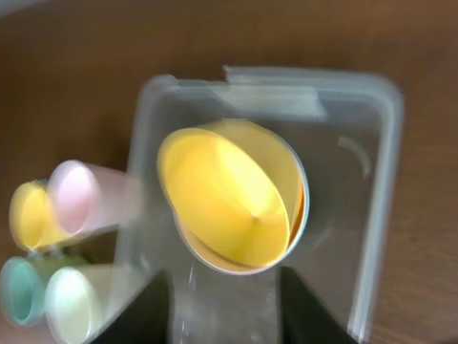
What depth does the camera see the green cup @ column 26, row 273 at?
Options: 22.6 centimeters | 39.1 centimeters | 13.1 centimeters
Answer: 39.1 centimeters
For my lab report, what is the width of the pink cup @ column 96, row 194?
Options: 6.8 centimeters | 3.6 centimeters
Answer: 6.8 centimeters
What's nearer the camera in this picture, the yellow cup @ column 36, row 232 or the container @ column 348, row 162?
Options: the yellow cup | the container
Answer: the container
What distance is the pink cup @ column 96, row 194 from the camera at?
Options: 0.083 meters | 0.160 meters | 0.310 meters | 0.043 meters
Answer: 0.310 meters
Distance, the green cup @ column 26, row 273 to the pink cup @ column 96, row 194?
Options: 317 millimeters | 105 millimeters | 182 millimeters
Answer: 182 millimeters
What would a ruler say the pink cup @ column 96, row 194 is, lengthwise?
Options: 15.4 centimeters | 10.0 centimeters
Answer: 10.0 centimeters
